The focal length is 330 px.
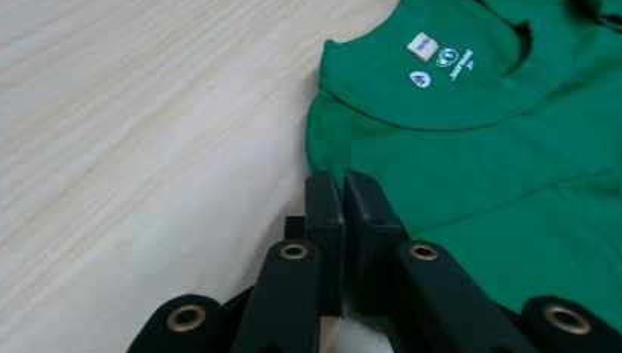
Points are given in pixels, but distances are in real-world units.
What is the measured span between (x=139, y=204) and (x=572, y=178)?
0.487ft

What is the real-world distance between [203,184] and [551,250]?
11.1cm

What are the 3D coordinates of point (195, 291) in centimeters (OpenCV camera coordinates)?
(-3.4, 3.4, 9.8)

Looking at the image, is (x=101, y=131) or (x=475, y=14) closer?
(x=101, y=131)

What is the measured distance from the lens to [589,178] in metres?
0.11

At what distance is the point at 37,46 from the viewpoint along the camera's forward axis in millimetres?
144

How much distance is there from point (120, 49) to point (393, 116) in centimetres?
12.4

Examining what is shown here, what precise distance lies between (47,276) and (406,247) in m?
0.10

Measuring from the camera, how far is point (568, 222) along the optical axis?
10.0 cm

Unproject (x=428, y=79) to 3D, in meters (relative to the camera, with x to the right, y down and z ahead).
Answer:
(0.051, -0.042, 0.144)

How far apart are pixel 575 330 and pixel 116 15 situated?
0.665 feet

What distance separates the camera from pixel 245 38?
15.8 cm

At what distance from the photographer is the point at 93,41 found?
0.15 m

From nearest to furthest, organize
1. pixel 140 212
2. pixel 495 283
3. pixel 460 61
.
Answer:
pixel 495 283, pixel 140 212, pixel 460 61

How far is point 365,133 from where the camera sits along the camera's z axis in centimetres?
11.9

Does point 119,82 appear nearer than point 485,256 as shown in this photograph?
No

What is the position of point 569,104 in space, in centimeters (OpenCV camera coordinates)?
(11.3, -3.2, 14.4)

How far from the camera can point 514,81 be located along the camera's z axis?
0.14m

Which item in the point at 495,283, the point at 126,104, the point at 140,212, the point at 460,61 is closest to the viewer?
the point at 495,283

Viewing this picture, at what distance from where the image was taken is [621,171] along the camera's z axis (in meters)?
0.12

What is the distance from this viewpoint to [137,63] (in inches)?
5.67

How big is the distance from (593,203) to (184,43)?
0.565 feet

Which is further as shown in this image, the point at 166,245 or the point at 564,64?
the point at 564,64
